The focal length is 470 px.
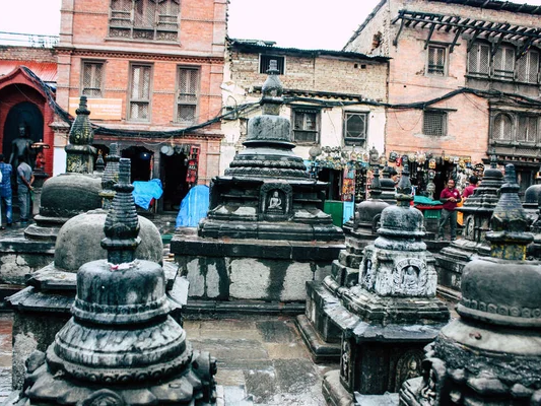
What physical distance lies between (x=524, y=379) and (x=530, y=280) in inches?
22.1

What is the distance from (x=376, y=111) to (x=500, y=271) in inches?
783

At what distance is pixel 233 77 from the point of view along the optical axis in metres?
20.6

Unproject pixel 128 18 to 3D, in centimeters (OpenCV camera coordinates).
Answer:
(-623, -808, 2033)

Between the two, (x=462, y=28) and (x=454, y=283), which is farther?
(x=462, y=28)

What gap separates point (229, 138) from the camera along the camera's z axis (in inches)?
813

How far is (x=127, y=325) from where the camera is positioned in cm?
255

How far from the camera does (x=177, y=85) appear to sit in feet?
67.2

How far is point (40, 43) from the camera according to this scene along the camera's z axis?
80.2 ft

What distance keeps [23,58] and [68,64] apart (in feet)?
20.4

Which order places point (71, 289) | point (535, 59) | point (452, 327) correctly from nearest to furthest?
point (452, 327) < point (71, 289) < point (535, 59)

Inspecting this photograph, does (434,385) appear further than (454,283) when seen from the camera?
No

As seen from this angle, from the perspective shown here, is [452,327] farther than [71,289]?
No

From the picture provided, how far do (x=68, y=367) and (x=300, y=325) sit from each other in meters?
4.20

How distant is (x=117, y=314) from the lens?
256 cm

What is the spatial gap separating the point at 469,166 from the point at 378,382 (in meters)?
20.2

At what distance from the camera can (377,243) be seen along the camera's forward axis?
4.55 meters

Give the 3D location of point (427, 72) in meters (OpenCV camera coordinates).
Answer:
(7.68, -6.37, 22.80)

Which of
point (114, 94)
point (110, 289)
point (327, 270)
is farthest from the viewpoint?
point (114, 94)

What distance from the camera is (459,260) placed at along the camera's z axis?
330 inches

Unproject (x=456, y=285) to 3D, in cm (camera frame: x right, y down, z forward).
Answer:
(332, 148, 834)

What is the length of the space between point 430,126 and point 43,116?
734 inches

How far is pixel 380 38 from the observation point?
23.5 metres
